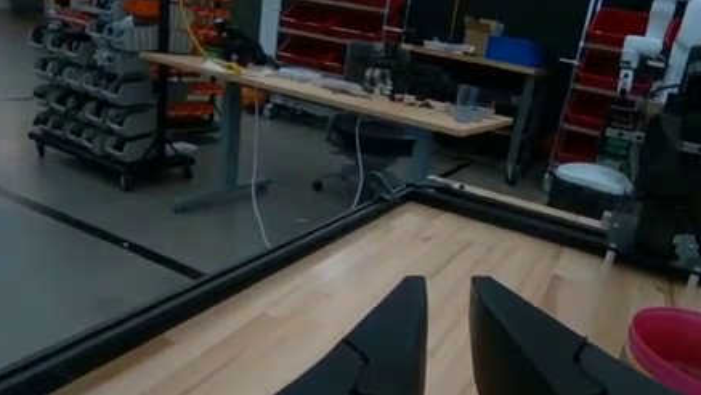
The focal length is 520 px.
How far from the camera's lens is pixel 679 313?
0.368m

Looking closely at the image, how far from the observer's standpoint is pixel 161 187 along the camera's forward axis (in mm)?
3601

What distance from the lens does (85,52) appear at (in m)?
3.643

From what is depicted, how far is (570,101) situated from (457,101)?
8.235 feet

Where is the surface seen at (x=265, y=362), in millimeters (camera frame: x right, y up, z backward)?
(-62, -123, -392)

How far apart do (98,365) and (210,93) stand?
3.902 m

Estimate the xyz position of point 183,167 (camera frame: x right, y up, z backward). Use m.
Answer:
(-1.205, 0.213, -3.972)

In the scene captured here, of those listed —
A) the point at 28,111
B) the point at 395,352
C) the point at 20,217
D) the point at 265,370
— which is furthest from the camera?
the point at 28,111

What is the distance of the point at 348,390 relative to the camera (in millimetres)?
61

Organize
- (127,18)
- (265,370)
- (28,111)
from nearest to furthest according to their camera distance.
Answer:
(265,370), (127,18), (28,111)

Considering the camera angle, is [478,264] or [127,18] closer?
[478,264]

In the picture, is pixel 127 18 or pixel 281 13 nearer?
pixel 127 18

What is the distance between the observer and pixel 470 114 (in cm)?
259.6

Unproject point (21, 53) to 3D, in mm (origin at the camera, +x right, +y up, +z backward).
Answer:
(-3348, 1467, -5773)

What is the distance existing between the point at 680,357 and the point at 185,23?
3636 mm

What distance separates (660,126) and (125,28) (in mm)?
3488

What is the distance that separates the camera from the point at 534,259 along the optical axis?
66.8cm

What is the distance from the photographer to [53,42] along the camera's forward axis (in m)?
3.732

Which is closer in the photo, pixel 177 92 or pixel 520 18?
pixel 177 92

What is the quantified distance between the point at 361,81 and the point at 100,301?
175.5cm

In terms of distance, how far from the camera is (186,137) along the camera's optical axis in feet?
13.413

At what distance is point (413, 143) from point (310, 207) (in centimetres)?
89.9

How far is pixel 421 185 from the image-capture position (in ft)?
2.940
